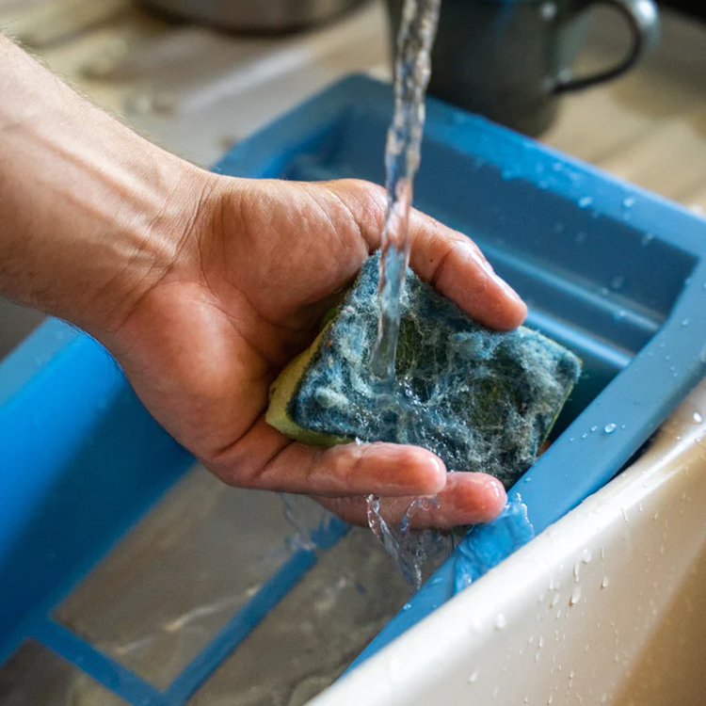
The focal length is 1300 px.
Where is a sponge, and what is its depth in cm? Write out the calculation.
Position in the image: (430, 383)
Edge pixels: (286, 369), (566, 397)
Apparent size = √((566 - 286)² + (397 - 369)²) = 281 px
Real size ≈ 9.5 cm
Distance = focal length · real size / apparent size = 1300 · 9.5 / 281 = 44.0 cm
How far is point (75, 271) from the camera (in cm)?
43.1
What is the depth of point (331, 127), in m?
0.564
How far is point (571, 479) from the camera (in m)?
0.423
